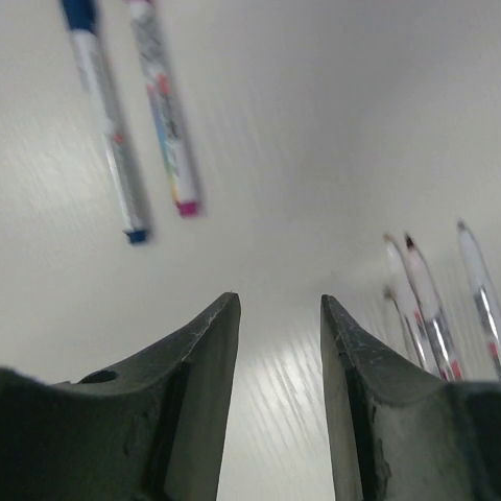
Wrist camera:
If the robot kept only the left half of the image, would the blue cap located at (85, 18) still be visible? Answer: Yes.
With pixel x increasing to the right, is the blue cap located at (85, 18)'s x-coordinate minus the image centre's x negative or positive? Answer: Negative.
